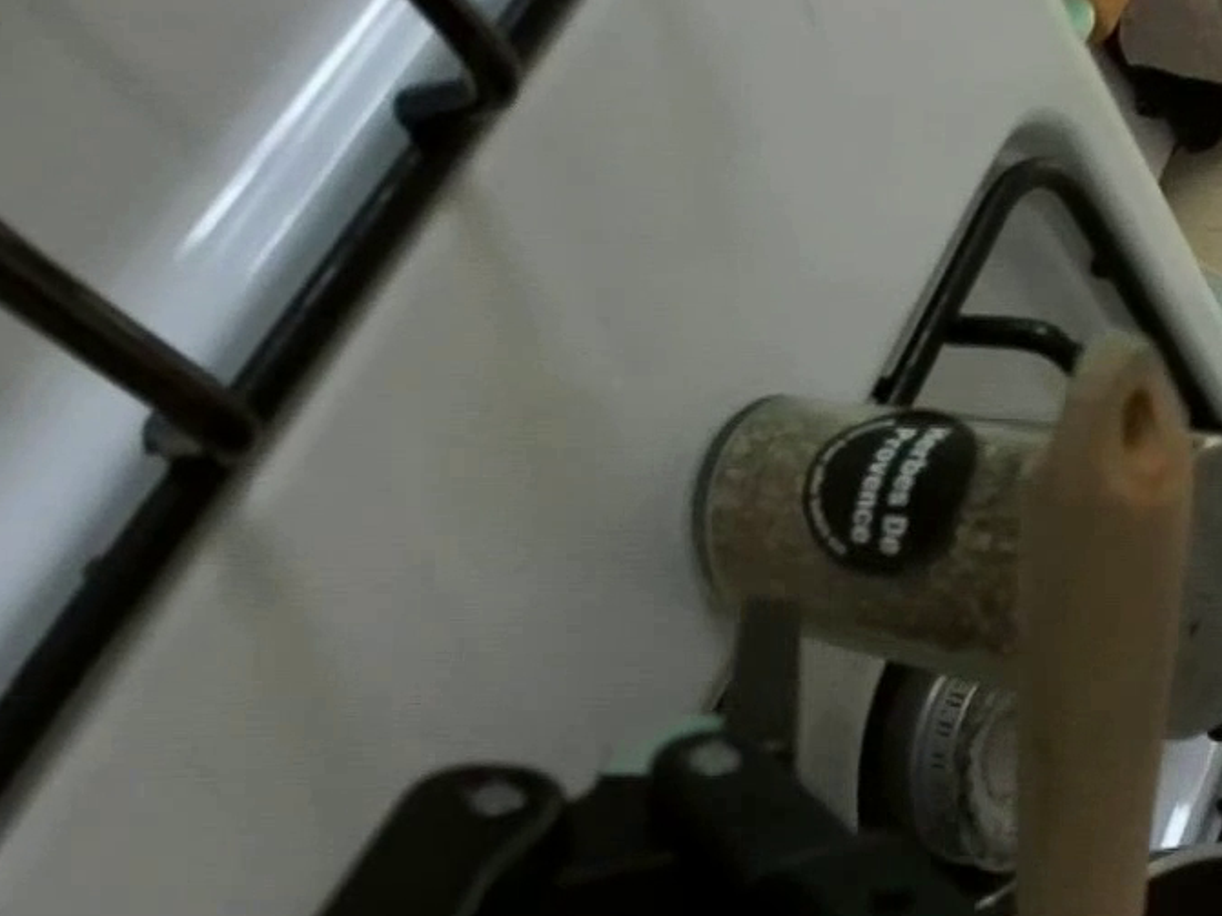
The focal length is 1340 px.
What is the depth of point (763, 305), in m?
0.24
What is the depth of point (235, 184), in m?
0.19
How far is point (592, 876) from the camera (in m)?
0.11
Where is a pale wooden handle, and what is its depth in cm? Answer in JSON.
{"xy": [1106, 649], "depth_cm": 14.8}
